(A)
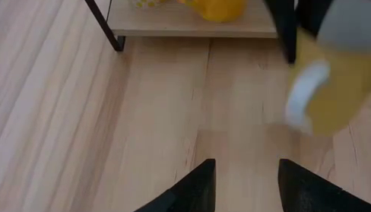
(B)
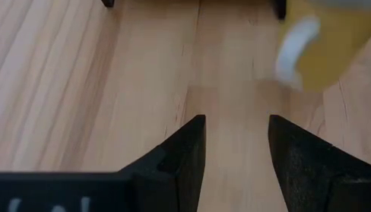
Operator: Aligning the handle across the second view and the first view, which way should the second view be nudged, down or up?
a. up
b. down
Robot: b
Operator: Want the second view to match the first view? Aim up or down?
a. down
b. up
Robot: b
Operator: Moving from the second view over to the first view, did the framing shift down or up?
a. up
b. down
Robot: a
